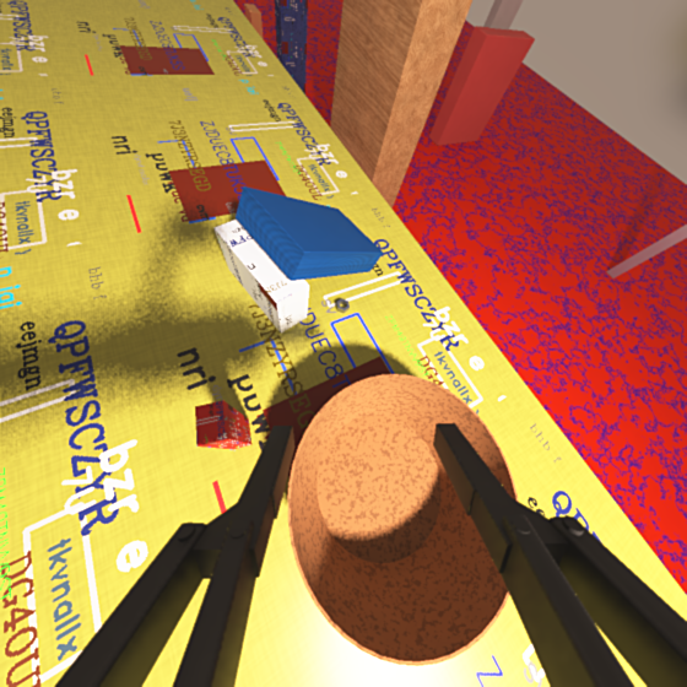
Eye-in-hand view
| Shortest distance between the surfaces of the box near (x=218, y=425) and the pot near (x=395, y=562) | 4 cm |
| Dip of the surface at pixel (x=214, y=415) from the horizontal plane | 0 degrees |
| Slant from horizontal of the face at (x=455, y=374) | 0 degrees |
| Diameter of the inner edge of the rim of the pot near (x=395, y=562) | 17 cm |
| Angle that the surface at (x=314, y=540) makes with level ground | 69 degrees |
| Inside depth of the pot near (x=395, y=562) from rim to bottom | 7 cm |
